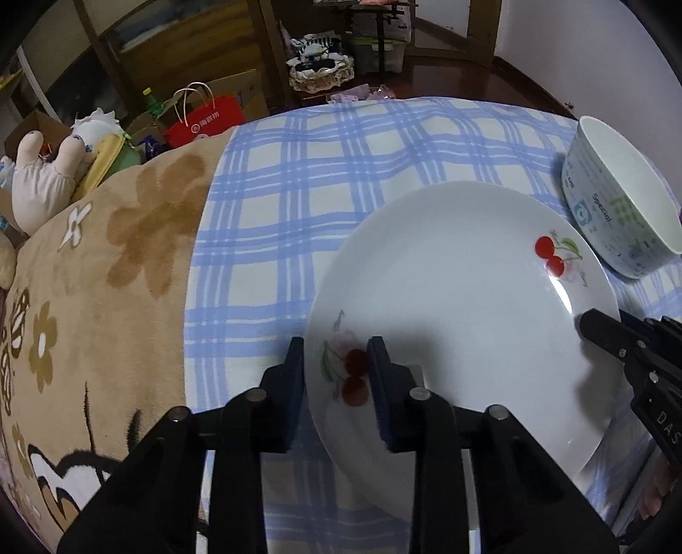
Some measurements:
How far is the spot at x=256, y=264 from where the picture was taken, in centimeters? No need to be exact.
Its depth is about 15 centimeters.
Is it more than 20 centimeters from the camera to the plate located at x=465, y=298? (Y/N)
N
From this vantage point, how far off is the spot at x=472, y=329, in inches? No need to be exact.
Approximately 5 inches.
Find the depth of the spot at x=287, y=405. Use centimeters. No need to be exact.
That's 7 centimeters.
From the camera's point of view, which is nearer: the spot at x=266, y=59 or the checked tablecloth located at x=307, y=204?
Looks like the checked tablecloth located at x=307, y=204.
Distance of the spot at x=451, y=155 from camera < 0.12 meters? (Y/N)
N
